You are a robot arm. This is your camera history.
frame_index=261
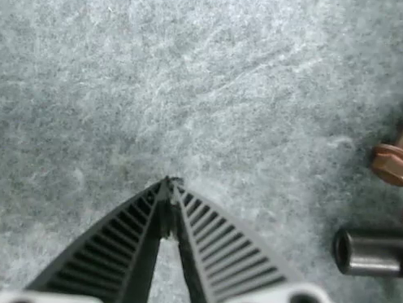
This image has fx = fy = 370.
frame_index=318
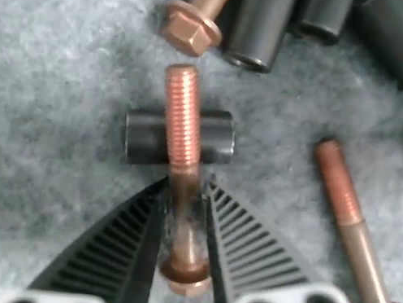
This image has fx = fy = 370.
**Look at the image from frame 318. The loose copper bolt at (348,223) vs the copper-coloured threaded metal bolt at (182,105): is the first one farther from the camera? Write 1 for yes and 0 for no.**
1

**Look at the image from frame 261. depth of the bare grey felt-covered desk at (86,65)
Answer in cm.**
16.5 centimetres

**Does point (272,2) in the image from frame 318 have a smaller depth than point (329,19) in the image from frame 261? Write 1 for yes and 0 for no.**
1

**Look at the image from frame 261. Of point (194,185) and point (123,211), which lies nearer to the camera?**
Point (123,211)

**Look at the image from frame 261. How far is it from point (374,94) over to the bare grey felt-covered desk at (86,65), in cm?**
13.1 centimetres

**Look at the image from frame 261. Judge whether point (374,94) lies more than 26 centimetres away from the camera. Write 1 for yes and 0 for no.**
0

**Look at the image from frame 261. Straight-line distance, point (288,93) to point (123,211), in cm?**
9.5 centimetres

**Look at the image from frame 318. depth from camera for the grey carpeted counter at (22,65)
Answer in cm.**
12.4 centimetres

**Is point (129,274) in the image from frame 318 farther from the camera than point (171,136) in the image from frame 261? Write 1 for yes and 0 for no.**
0

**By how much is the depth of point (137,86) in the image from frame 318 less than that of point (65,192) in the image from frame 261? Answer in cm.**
2.9 centimetres

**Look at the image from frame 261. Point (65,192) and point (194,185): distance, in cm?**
5.8 centimetres

